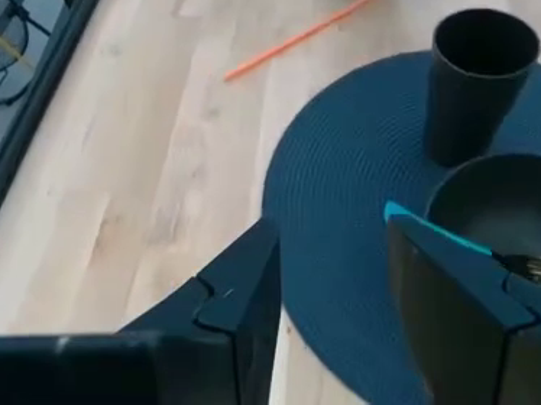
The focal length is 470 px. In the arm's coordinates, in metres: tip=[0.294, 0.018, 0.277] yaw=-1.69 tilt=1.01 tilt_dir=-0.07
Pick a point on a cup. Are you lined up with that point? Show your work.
Cup: pixel (483, 42)
Spot straight below the gripper: below the image
Gap right in the image ≈ 0.137 m
Gap up in the image ≈ 0.253 m
Image right, in the arm's axes = (cos(yaw), sin(yaw)) = (cos(-1.69), sin(-1.69)) = (-0.119, -0.993)
Image up, in the arm's axes = (-sin(yaw), cos(yaw)) = (0.993, -0.119)
Move = gap right × image right + gap up × image up = 0.137 × (-0.119, -0.993) + 0.253 × (0.993, -0.119) = (0.235, -0.166) m
Target = tip + move = (0.294, 0.018) + (0.235, -0.166) = (0.529, -0.148) m
Distance to move = √(0.235² + (-0.166)²) = 0.288 m
Lined up (within 0.02 m)? 0.288 ≥ 0.02, so no
